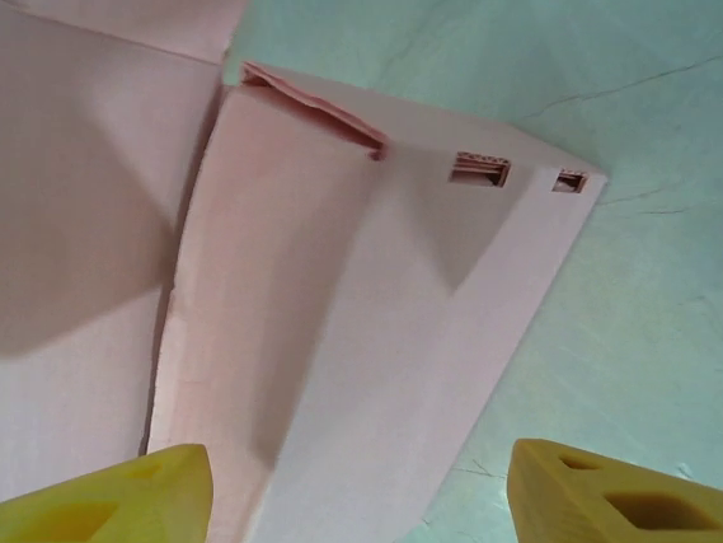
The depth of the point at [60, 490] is 7 cm.
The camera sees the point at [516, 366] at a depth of 17 cm.
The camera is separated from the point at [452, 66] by 18 cm.
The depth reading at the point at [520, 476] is 9 cm.
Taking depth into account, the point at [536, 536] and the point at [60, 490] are 7 cm apart.
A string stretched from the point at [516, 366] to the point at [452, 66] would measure 11 cm.
